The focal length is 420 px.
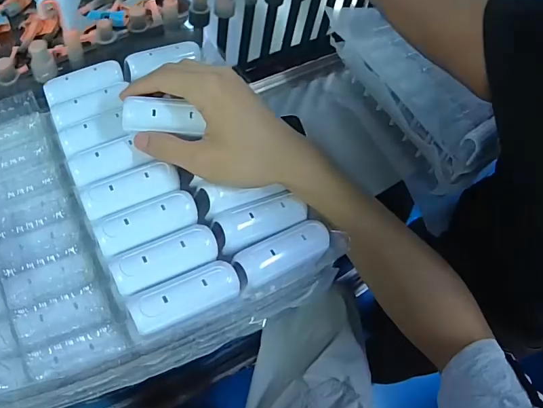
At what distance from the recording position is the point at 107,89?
1.102 ft

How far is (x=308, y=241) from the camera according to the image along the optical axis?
311 millimetres

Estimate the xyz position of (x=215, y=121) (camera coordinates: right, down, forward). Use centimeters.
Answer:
(-3.9, -5.8, 28.8)

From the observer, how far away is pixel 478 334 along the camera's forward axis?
34.3 cm

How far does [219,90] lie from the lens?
28.5 cm

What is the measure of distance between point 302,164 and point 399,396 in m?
1.068

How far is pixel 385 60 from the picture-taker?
0.563 metres

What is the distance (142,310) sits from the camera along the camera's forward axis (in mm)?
247

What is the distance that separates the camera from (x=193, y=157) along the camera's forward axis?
0.960 ft

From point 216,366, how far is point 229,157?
1094mm

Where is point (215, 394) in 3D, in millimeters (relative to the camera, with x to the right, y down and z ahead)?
(-149, 574, 1156)

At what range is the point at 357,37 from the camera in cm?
58.3

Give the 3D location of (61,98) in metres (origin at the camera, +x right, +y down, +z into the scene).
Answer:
(-0.184, -0.091, 0.325)

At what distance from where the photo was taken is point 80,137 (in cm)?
31.0
